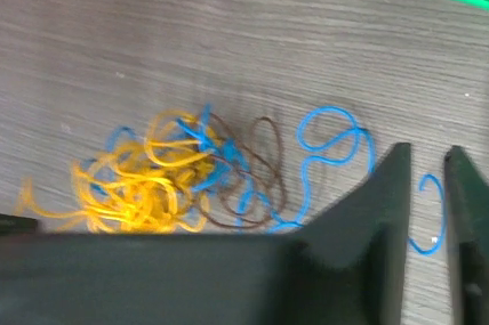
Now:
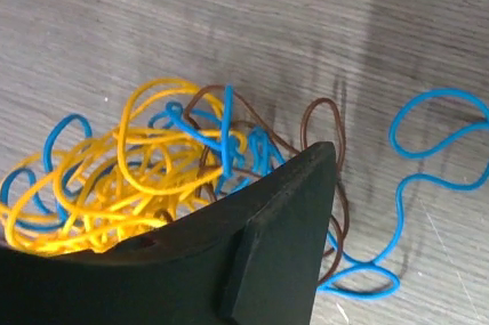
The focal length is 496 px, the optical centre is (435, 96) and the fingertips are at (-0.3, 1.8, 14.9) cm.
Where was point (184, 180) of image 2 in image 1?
[185, 159]
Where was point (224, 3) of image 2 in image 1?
[213, 71]
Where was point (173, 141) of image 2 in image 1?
[179, 145]
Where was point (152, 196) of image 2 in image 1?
[166, 167]
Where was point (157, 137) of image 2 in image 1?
[171, 145]
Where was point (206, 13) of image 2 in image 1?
[203, 78]
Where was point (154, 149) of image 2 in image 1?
[169, 148]
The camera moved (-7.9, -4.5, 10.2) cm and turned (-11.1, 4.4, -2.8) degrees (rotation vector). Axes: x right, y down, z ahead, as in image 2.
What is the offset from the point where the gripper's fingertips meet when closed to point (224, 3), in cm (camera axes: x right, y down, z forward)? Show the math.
In image 1: (213, 71)
Lens distortion: small
Corrected for the turn = (213, 71) rotated by (11.1, -4.4, 2.8) degrees = (161, -43)
Parallax in x = 161 - 224 = -63 px
Pixels from centre = 161 - 435 = -274 px
Depth = (focal length × move right - pixels from centre × move ahead) / parallax = (496 × (-7.9) - (-274) × 10.2) / (-63) = (-3918.4 - (-2794.8)) / (-63) = -1123.6 / (-63) = 17.8 cm
Right of the camera = (x - centre x) × depth / focal length = (224 - 435) × 17.8 / 496 = -7.6 cm
Down from the camera = (y - centre y) × depth / focal length = (3 - 96) × 17.8 / 496 = -3.3 cm
From the fingertips = (right, down, depth) - fingertips = (-7.6, -3.3, 17.8) - (-0.3, 1.8, 14.9) = (-7.3, -5.1, 2.9) cm
Between the fingers? no
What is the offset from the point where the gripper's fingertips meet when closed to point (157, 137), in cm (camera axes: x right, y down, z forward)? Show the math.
In image 1: (171, 145)
Lens distortion: small
Corrected for the turn = (171, 145) rotated by (11.1, -4.4, 2.8) degrees = (119, 34)
Parallax in y = 34 - 137 = -103 px
Pixels from centre = 34 - 96 = -62 px
Depth = (focal length × move down - pixels from centre × move ahead) / parallax = (496 × (-4.5) - (-62) × 10.2) / (-103) = (-2232 - (-632.4)) / (-103) = -1599.6 / (-103) = 15.5 cm
Right of the camera = (x - centre x) × depth / focal length = (157 - 435) × 15.5 / 496 = -8.7 cm
Down from the camera = (y - centre y) × depth / focal length = (137 - 96) × 15.5 / 496 = 1.3 cm
From the fingertips = (right, down, depth) - fingertips = (-8.7, 1.3, 15.5) - (-0.3, 1.8, 14.9) = (-8.4, -0.5, 0.6) cm
Between the fingers? no
